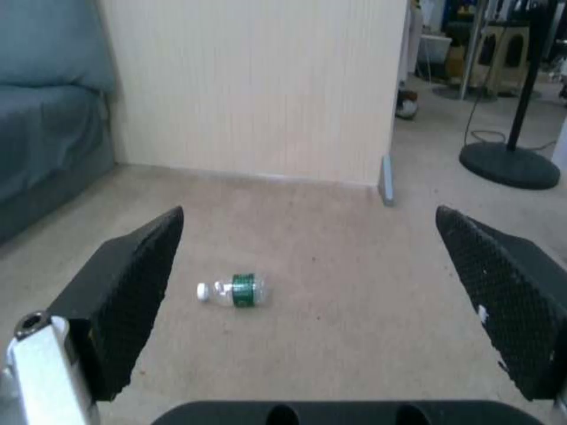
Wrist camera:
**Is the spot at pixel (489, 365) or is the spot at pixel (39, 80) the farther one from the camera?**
The spot at pixel (39, 80) is more distant.

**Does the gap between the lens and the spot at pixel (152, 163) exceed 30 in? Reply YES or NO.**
YES

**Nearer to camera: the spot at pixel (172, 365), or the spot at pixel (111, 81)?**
The spot at pixel (172, 365) is closer to the camera.

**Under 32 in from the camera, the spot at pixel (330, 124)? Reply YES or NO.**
NO

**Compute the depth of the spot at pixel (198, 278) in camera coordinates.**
About 32.3 in from the camera.

